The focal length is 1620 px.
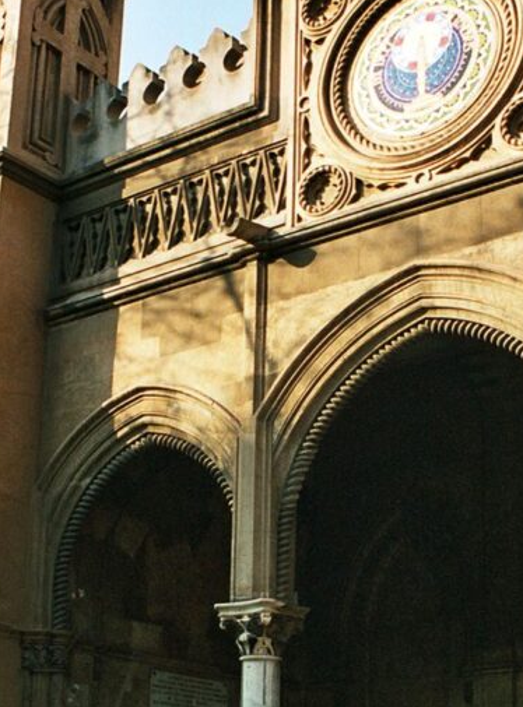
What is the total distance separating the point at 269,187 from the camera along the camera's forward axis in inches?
520

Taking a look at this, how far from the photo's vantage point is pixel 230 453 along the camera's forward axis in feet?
41.5

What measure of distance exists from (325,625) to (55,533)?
3067 mm

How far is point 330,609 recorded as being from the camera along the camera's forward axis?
15.6m

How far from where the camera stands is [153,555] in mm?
14884

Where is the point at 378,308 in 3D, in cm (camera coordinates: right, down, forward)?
(87, -34, 1202)

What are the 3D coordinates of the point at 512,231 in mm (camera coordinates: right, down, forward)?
(1763, -859, 11315)

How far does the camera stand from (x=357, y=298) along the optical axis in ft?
39.7

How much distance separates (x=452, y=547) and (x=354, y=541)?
3.43 feet

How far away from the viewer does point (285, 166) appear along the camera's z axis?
13.1m

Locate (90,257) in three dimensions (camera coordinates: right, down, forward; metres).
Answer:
(-1.52, -0.86, 14.51)

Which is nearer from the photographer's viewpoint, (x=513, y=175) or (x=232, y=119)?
(x=513, y=175)

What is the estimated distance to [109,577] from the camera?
14475 mm

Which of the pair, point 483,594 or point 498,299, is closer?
point 498,299

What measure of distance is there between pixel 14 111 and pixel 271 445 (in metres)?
4.44

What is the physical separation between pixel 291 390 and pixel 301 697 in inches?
173

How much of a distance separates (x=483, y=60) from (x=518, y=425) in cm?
370

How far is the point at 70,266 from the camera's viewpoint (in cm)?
1471

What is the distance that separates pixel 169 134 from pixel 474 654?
5295 mm

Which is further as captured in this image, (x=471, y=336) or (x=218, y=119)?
(x=218, y=119)

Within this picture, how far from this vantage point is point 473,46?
12.1m
